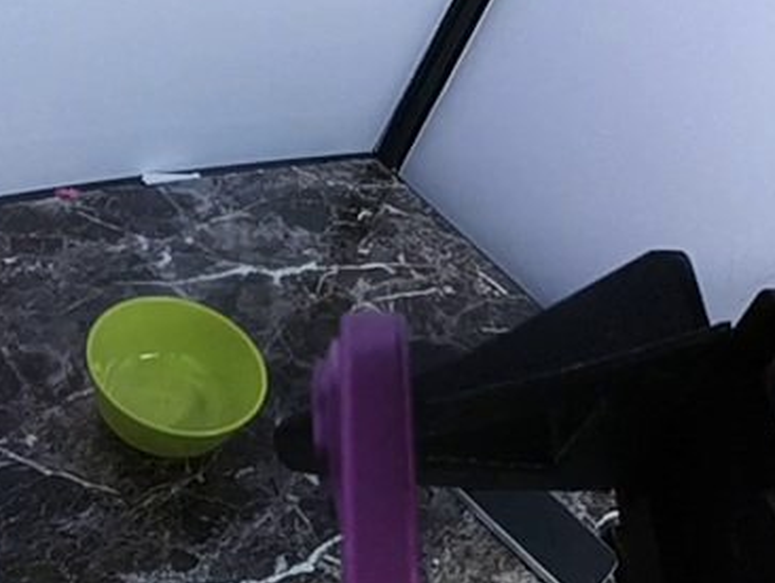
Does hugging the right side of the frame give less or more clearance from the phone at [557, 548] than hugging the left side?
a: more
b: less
b
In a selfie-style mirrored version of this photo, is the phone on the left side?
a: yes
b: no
a
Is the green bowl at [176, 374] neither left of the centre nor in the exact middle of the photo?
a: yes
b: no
b
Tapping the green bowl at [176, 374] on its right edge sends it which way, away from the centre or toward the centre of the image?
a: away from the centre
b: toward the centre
a
